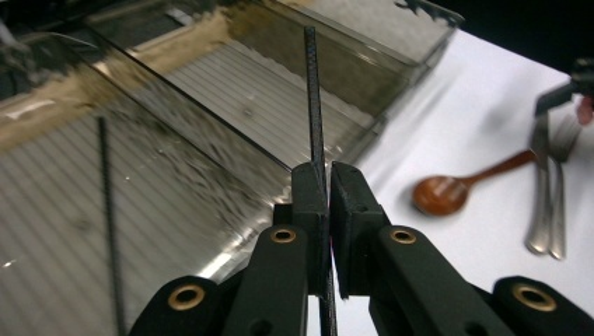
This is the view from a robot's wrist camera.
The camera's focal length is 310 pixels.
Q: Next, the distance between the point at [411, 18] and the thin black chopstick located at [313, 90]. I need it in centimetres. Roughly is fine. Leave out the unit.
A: 34
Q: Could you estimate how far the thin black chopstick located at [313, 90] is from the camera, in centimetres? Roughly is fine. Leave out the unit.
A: 14
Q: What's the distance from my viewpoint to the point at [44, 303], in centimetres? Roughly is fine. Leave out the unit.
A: 20
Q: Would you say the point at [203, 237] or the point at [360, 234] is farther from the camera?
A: point at [203, 237]
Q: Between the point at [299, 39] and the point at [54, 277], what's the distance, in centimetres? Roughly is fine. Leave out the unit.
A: 30
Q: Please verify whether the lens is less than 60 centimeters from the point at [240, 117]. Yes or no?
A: Yes
